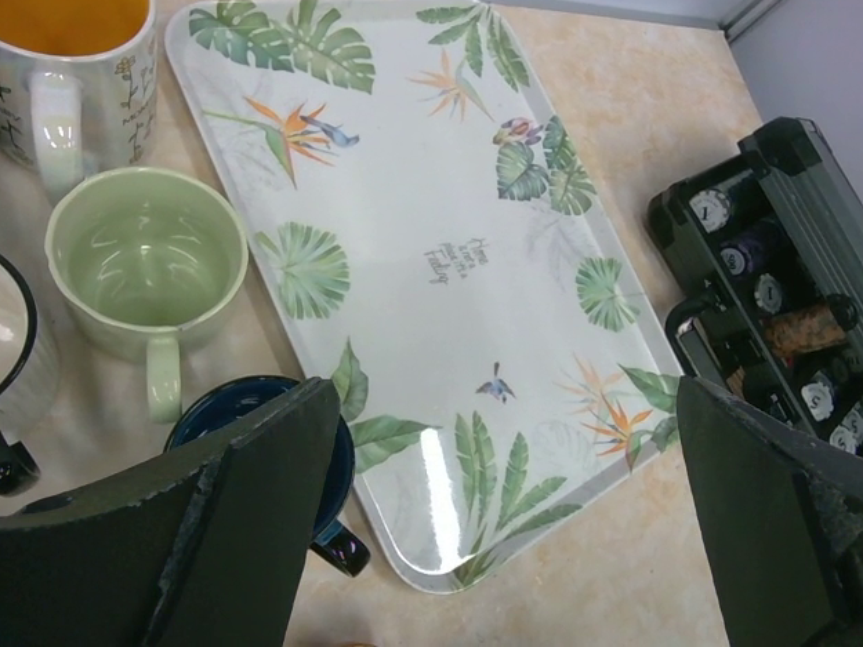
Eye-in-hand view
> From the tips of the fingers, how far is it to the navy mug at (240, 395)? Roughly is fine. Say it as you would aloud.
Twenty centimetres.
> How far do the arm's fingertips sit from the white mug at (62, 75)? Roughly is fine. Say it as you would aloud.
Twenty-seven centimetres.
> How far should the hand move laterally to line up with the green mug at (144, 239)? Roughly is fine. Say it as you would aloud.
Left twenty-one centimetres.
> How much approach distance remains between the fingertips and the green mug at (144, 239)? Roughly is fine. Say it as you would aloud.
Eighteen centimetres.
